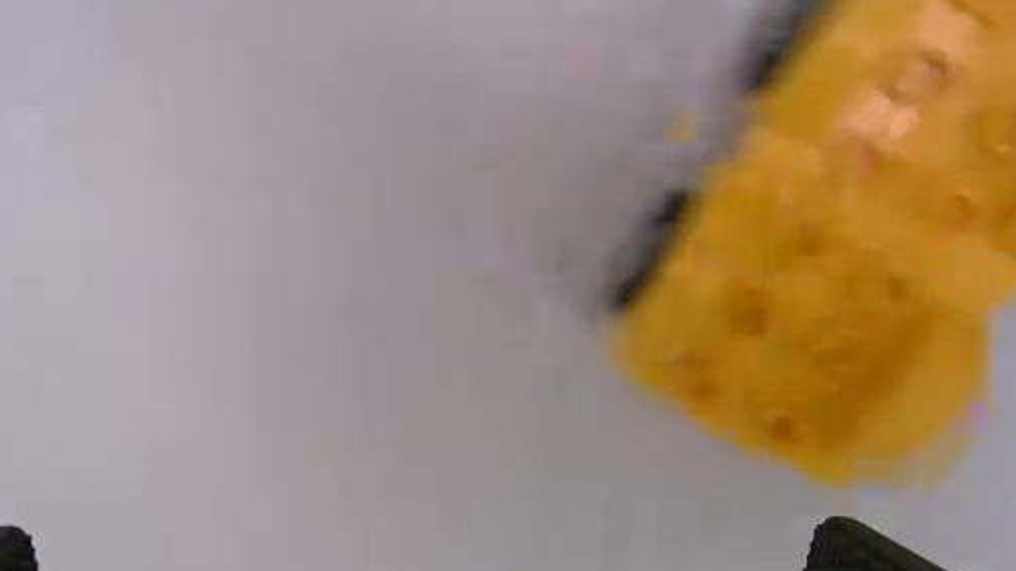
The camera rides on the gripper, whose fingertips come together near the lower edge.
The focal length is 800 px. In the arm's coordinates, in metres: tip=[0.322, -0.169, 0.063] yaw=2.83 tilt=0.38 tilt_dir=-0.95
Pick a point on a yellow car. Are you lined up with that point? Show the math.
Yellow car: pixel (860, 212)
Spot straight below the gripper: (547, 343)
Offset right in the picture ≈ 0.057 m
Offset up in the picture ≈ 0.035 m
Picture right, in the arm's axes = (cos(yaw), sin(yaw)) = (cos(2.83), sin(2.83)) = (-0.952, 0.307)
Picture up, in the arm's axes = (-sin(yaw), cos(yaw)) = (-0.307, -0.952)
Move = offset right · picture right + offset up · picture up = 0.057 · (-0.952, 0.307) + 0.035 · (-0.307, -0.952) = (-0.065, -0.016) m
Target = tip + move = (0.322, -0.169) + (-0.065, -0.016) = (0.257, -0.185) m
Distance to move = √((-0.065)² + (-0.016)²) = 0.067 m
Lined up (within 0.02 m)? 0.067 ≥ 0.02, so no
